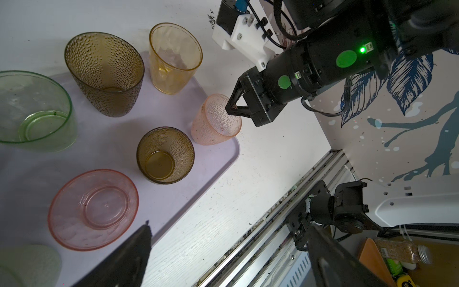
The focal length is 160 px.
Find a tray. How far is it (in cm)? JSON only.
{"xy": [101, 140], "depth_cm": 24.9}
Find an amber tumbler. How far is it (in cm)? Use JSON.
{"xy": [104, 63], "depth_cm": 23.1}
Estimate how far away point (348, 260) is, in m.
0.067
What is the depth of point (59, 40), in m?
0.259
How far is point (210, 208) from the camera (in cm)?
30.6
